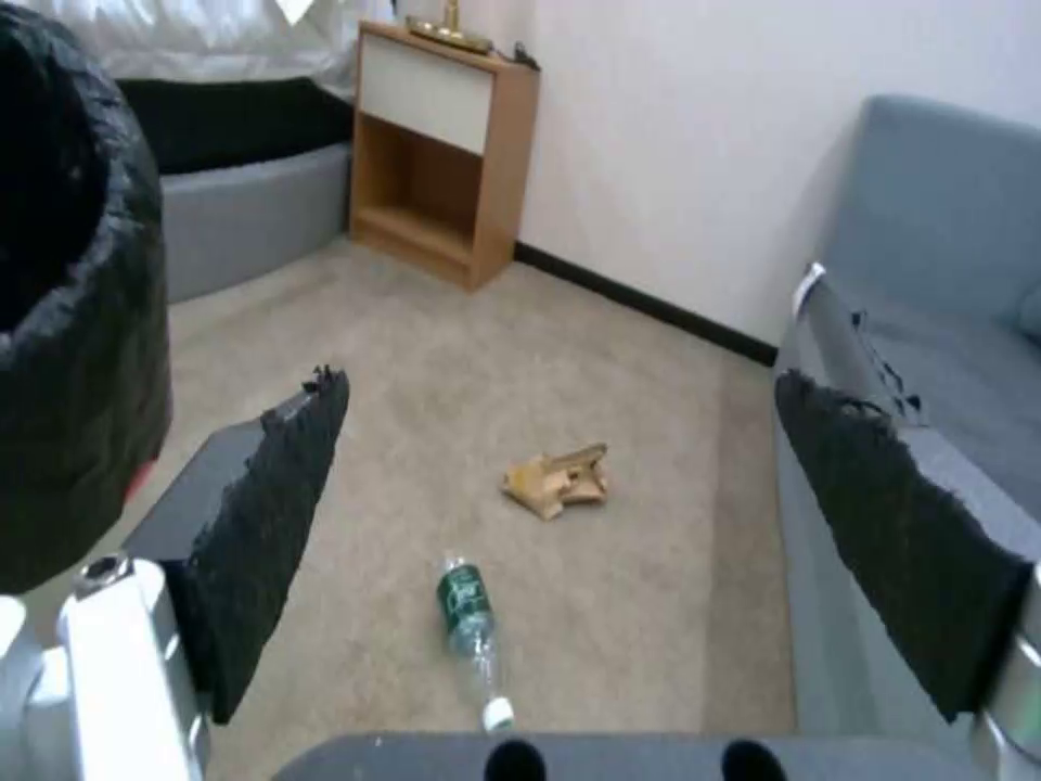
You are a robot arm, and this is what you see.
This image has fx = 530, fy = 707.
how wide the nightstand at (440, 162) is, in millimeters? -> 501 mm.
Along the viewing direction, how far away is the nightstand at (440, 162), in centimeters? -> 167 cm.
